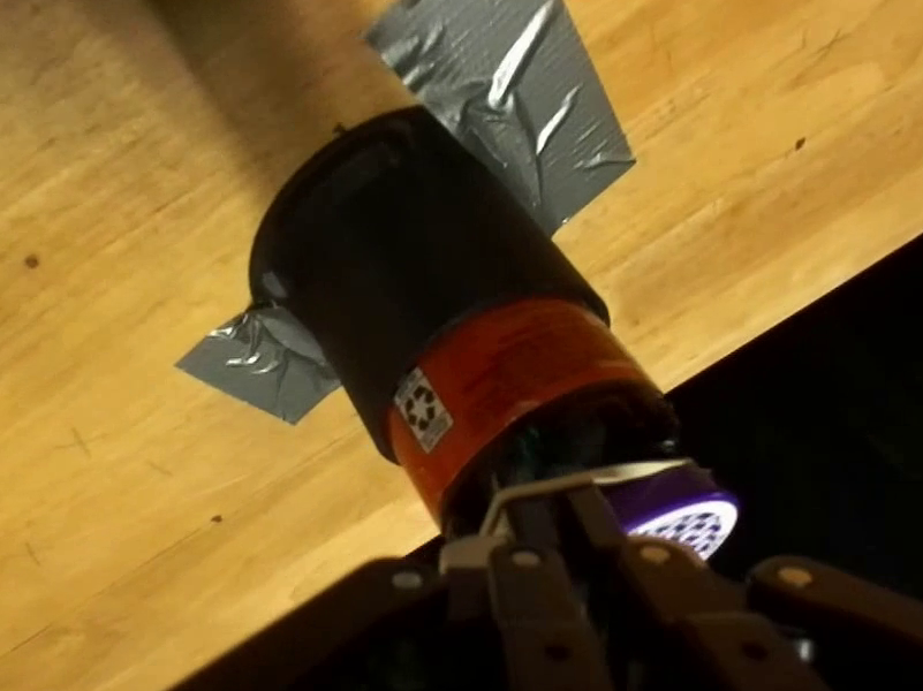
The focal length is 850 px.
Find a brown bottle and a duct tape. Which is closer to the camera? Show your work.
Brown bottle: pixel (526, 364), depth ≈ 21.7 cm
Duct tape: pixel (521, 105), depth ≈ 26.7 cm
Compare the depths: 21.7 < 26.7
Closer to the camera: brown bottle
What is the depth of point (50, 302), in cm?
24.8
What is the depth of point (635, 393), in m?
0.22
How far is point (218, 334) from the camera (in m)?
0.29
